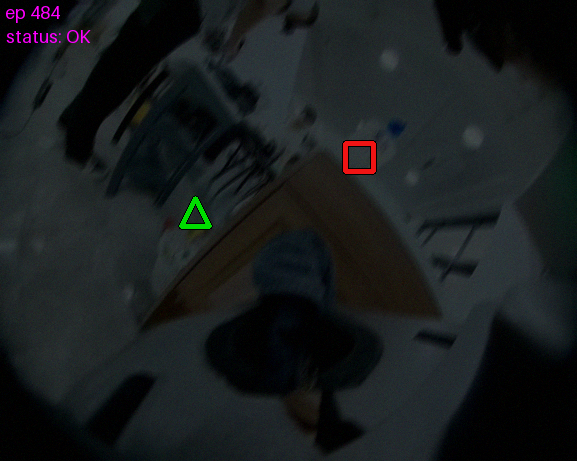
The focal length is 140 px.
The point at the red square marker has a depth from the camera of 215 mm.
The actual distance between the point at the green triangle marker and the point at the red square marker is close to 790 mm.
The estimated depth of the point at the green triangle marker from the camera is 669 mm.
